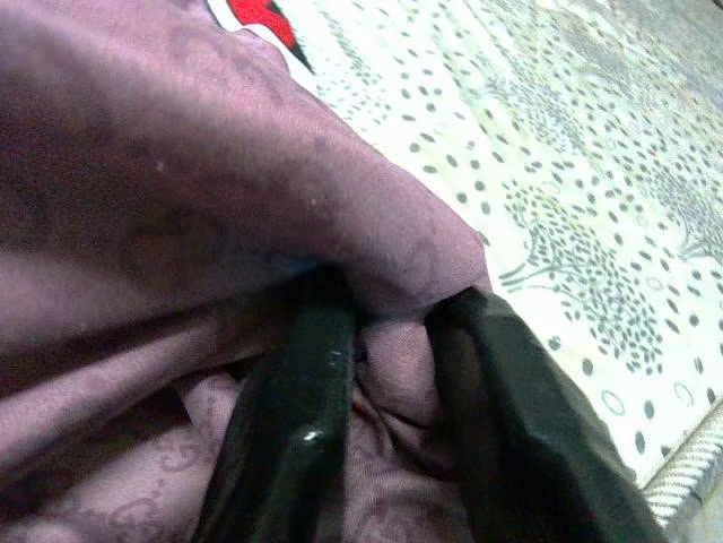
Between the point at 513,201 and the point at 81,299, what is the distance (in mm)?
181

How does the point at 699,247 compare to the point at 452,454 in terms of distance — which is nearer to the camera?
the point at 452,454

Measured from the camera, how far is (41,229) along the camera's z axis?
6.0 cm

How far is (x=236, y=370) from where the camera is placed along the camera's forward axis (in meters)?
0.090

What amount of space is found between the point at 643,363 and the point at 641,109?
0.753 feet

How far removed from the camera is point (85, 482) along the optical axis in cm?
8.1

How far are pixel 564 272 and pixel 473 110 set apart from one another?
10.0 centimetres

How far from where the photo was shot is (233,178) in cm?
6.1

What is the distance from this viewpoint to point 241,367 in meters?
0.089

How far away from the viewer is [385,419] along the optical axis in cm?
8.3

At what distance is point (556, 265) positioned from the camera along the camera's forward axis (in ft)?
0.634

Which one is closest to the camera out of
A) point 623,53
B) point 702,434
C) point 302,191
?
point 302,191

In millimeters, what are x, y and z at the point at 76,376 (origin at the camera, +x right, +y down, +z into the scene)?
(-43, 16, 68)

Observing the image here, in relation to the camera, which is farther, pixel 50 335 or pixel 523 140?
pixel 523 140

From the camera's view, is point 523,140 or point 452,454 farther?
point 523,140

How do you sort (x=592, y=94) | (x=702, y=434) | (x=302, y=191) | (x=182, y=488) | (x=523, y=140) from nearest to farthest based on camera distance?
(x=302, y=191)
(x=182, y=488)
(x=702, y=434)
(x=523, y=140)
(x=592, y=94)

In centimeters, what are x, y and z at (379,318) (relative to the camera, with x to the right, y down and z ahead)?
(0.2, 0.8, 7.9)

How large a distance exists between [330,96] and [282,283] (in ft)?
0.468

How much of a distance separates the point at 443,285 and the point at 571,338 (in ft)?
0.386

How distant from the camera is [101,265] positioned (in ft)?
0.214

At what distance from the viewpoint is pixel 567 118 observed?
277mm

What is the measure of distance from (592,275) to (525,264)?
0.036 metres

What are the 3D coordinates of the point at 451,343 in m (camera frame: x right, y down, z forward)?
(0.014, 0.012, 0.077)
